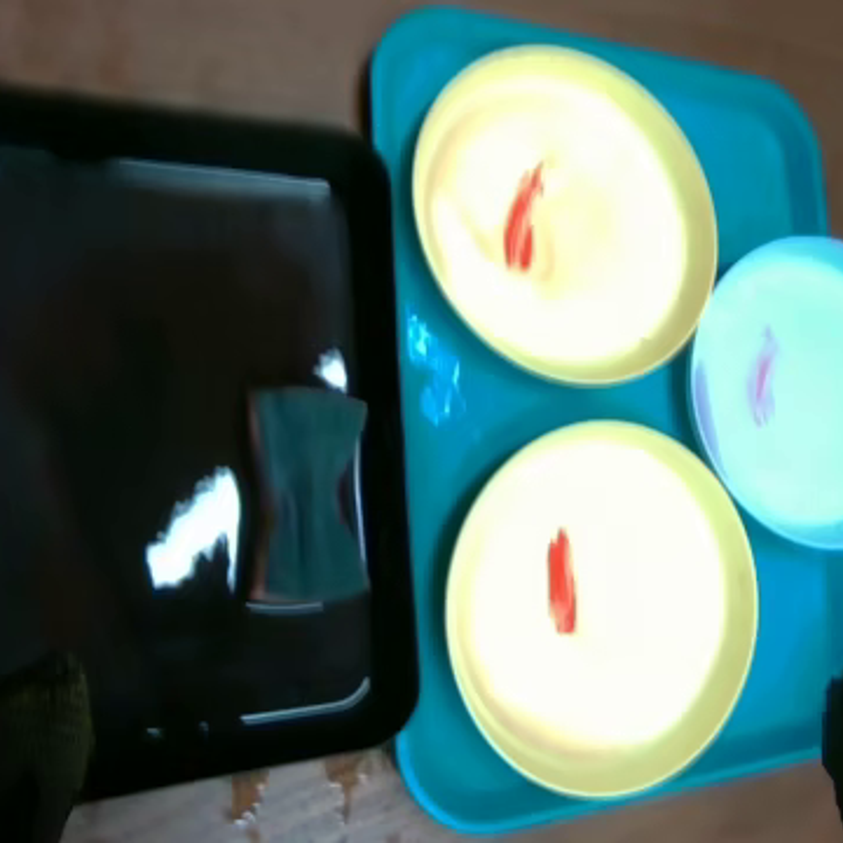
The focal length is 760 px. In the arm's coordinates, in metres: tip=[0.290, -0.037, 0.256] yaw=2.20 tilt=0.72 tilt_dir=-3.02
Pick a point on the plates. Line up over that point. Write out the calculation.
Plates: pixel (563, 211)
Going straight down, the gripper lands at: (223, 584)
Error right in the picture ≈ 0.171 m
Error up in the picture ≈ 0.201 m
Picture right, in the arm's axes = (cos(yaw), sin(yaw)) = (cos(2.20), sin(2.20)) = (-0.589, 0.808)
Picture up, in the arm's axes = (-sin(yaw), cos(yaw)) = (-0.808, -0.589)
Move = error right * picture right + error up * picture up = 0.171 * (-0.589, 0.808) + 0.201 * (-0.808, -0.589) = (-0.263, 0.020) m
Target = tip + move = (0.290, -0.037) + (-0.263, 0.020) = (0.027, -0.017) m
Distance to move = sqrt((-0.263)^2 + 0.020^2) = 0.264 m
Lined up before the move (within 0.02 m)? 0.264 >= 0.02, so no
